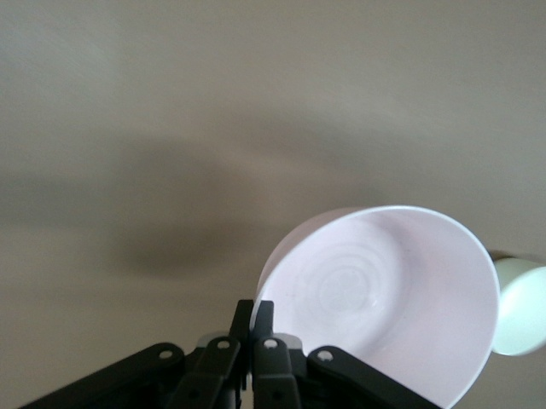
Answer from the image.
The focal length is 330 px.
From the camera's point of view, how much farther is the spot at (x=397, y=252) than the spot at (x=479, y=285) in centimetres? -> 2.5 centimeters.
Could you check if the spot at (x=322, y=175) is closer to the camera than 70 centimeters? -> Yep.
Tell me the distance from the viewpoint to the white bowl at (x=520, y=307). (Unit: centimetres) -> 35.9 centimeters.
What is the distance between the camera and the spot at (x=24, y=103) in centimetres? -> 22.7 centimeters.
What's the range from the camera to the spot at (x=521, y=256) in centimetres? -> 39.4 centimeters.
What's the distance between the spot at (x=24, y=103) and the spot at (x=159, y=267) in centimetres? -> 15.7 centimeters.
